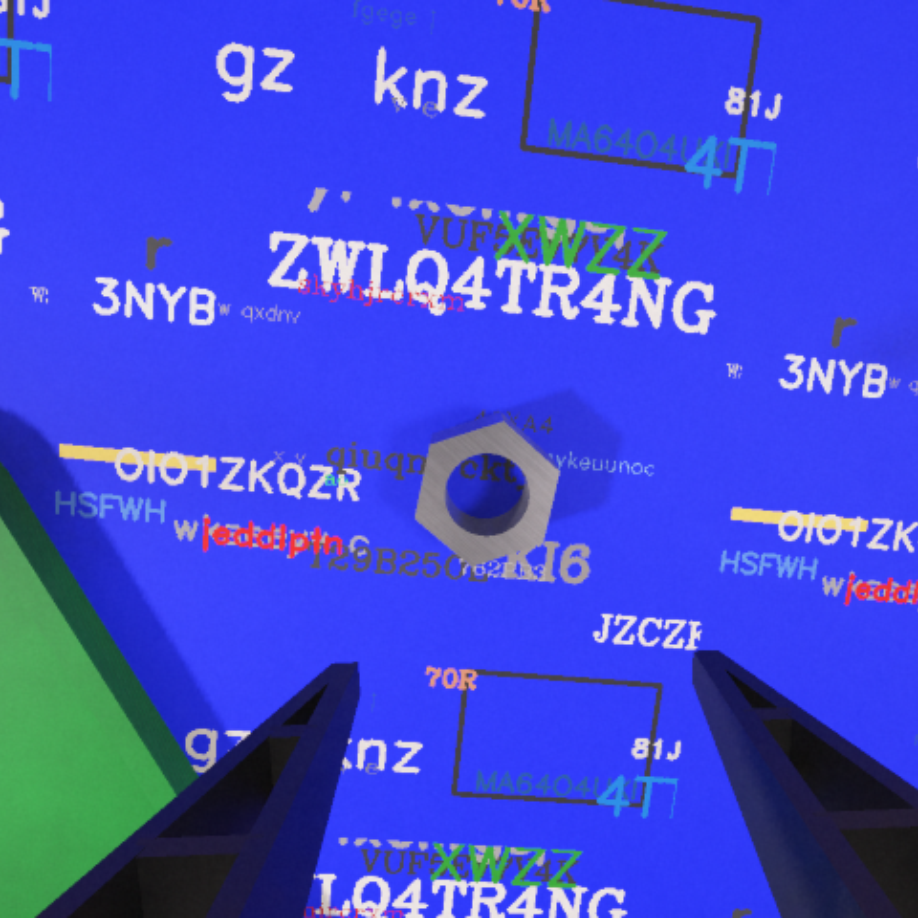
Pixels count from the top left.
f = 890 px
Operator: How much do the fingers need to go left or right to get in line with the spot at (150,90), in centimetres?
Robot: left 10.2 centimetres
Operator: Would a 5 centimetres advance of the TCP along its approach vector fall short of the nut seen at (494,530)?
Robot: yes
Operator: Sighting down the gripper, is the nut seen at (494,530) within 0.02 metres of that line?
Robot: yes
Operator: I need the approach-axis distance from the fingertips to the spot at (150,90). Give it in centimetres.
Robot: around 12.4 centimetres
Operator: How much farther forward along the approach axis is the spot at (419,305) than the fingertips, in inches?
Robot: around 4.9 inches
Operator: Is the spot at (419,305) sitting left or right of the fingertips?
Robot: left
